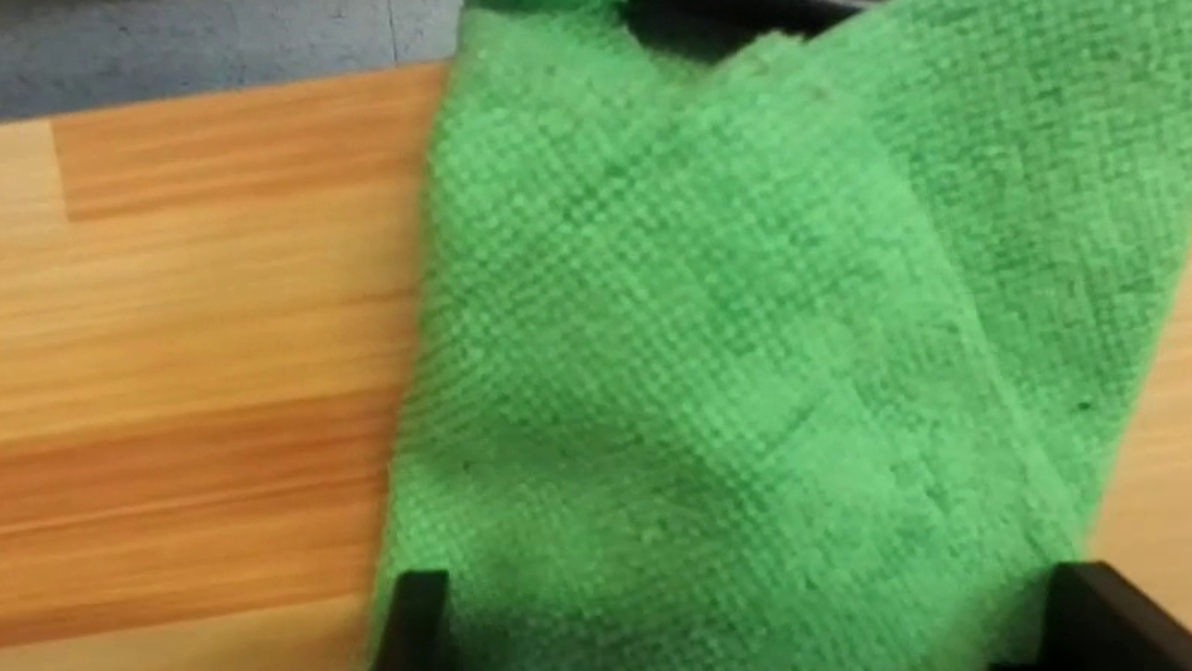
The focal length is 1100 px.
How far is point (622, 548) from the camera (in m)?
0.15
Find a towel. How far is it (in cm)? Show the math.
Position in the image: (804, 256)
Edges: (420, 329), (1126, 416)
Apparent size = √((1126 - 420)² + (416 - 329)²) = 711 px
Real size ≈ 10.4 cm
Distance = focal length · real size / apparent size = 1100 · 10.4 / 711 = 16.1 cm
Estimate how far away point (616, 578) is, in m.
0.15
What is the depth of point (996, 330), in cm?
16.1
